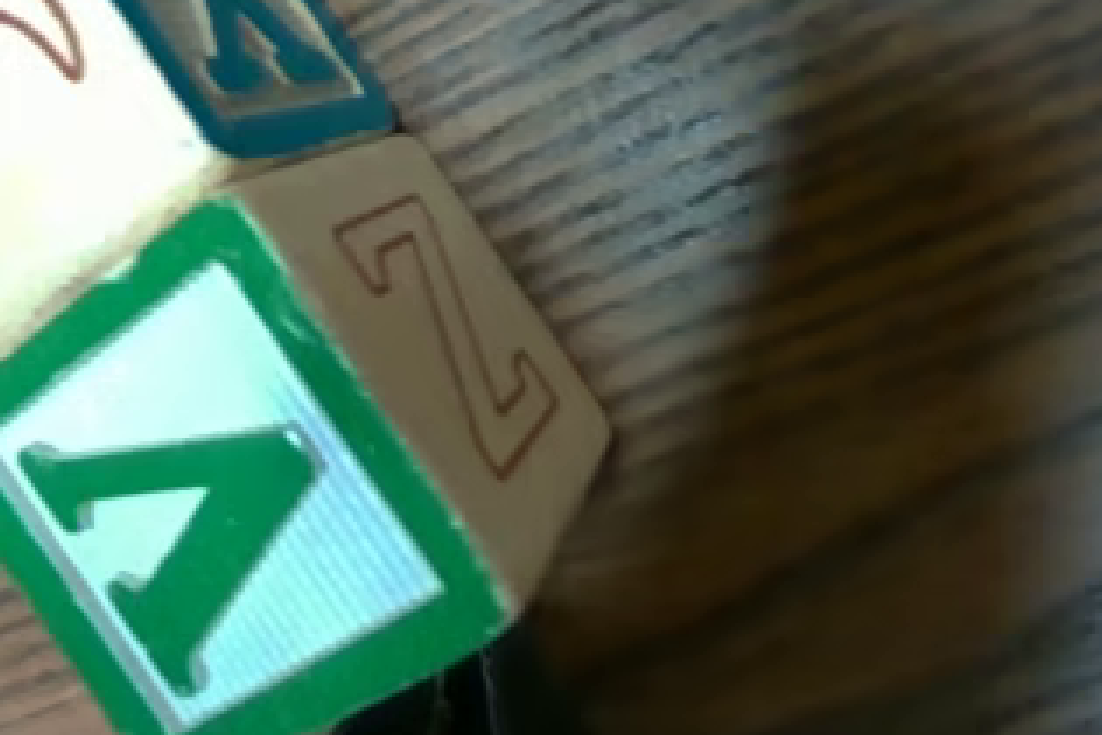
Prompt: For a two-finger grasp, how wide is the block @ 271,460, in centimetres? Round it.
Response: It's about 4 centimetres across.

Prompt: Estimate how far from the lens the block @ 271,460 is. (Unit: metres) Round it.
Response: Its depth is about 0.07 metres.

